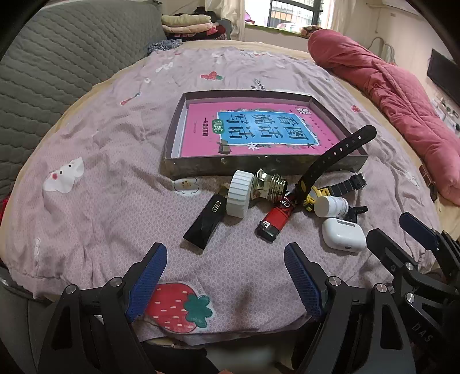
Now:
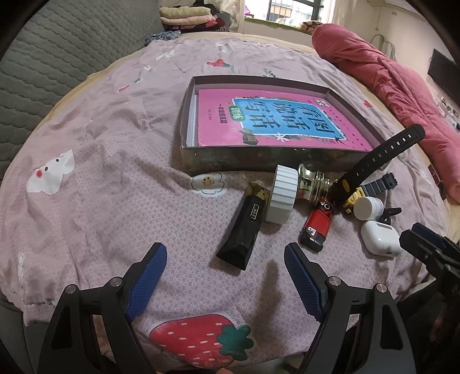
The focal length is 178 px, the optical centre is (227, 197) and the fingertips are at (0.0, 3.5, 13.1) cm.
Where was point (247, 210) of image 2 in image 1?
[209, 205]
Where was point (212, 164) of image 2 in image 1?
[189, 171]
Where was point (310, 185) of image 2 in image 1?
[263, 185]
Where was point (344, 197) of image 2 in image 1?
[303, 197]
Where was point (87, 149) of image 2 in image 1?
[95, 157]
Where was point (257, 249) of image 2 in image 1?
[219, 236]
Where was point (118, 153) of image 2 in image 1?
[119, 161]
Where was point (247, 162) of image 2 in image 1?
[217, 169]
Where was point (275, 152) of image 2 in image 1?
[241, 159]
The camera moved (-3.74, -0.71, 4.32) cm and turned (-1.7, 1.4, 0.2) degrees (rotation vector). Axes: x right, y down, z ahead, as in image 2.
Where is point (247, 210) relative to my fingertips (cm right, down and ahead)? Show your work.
Same point in image 1: (209, 205)
Lens distortion: small
Corrected for the turn = (209, 205) rotated by (1.7, -1.4, -0.2) degrees = (205, 200)
Disparity in x = 205 − 247 = -42 px
Pixels from centre = 205 − 227 = -22 px
Depth = (focal length × move right − pixels from centre × move ahead) / disparity = (178 × (-3.74) − (-22) × 4.32) / (-42) = (-665.72 − (-95.04)) / (-42) = -570.68 / (-42) = 13.6 cm
Right of the camera = (x − centre x) × depth / focal length = (247 − 227) × 13.6 / 178 = 1.5 cm
Down from the camera = (y − centre y) × depth / focal length = (210 − 197) × 13.6 / 178 = 1.0 cm
From the fingertips = (right, down, depth) − fingertips = (1.5, 1.0, 13.6) − (0.0, 3.5, 13.1) = (1.5, -2.5, 0.5) cm
Between the fingers? no
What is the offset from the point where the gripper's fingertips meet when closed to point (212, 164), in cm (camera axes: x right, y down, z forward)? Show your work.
Same point in image 1: (189, 171)
Lens distortion: small
Corrected for the turn = (189, 171) rotated by (1.7, -1.4, -0.2) degrees = (184, 166)
Disparity in x = 184 − 212 = -28 px
Pixels from centre = 184 − 227 = -43 px
Depth = (focal length × move right − pixels from centre × move ahead) / disparity = (178 × (-3.74) − (-43) × 4.32) / (-28) = (-665.72 − (-185.76)) / (-28) = -479.96 / (-28) = 17.1 cm
Right of the camera = (x − centre x) × depth / focal length = (212 − 227) × 17.1 / 178 = -1.4 cm
Down from the camera = (y − centre y) × depth / focal length = (164 − 197) × 17.1 / 178 = -3.2 cm
From the fingertips = (right, down, depth) − fingertips = (-1.4, -3.2, 17.1) − (0.0, 3.5, 13.1) = (-1.4, -6.7, 4.0) cm
Between the fingers? no
